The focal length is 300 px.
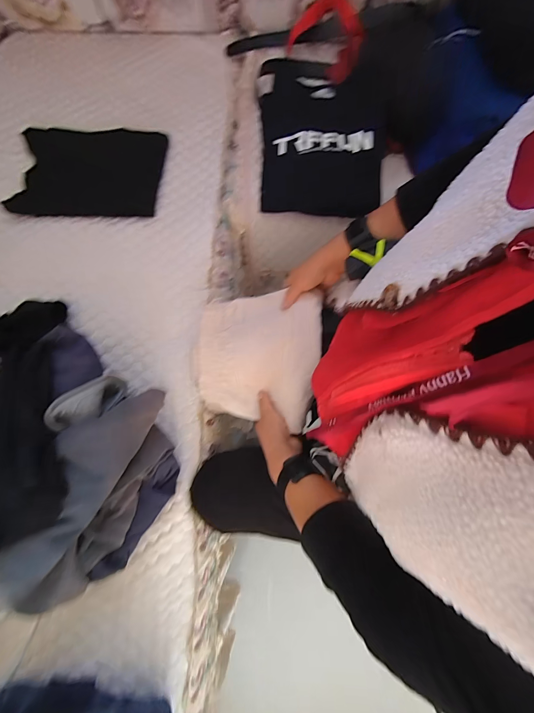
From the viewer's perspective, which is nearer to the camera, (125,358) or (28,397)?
(28,397)

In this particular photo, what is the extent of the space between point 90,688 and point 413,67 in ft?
4.216

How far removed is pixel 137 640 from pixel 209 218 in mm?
760

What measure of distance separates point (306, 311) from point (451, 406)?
0.334m

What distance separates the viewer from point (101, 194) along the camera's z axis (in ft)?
2.525

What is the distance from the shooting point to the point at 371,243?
41.9 cm

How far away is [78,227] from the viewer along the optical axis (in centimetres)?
66.0

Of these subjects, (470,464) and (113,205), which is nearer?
(470,464)

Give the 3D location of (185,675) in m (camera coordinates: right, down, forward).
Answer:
(-0.126, 0.491, 0.466)

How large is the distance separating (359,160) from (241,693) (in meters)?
1.815

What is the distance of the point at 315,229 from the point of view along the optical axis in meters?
0.680

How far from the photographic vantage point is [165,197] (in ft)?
2.241

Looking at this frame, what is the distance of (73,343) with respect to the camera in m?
0.474

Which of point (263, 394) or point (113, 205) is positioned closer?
point (263, 394)

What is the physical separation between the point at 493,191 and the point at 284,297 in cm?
35.0

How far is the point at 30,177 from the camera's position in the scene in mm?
697

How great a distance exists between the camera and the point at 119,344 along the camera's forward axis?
1.961 feet

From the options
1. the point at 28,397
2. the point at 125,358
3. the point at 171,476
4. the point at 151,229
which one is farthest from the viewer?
the point at 151,229

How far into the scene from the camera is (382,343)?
24.5 cm

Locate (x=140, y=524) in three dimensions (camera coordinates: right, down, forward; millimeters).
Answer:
(-194, 256, 458)

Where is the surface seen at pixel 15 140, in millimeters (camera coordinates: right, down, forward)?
(-611, -522, 726)

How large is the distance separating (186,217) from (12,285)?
0.393 meters

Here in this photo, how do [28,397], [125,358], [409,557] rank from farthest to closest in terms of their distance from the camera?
[125,358], [28,397], [409,557]
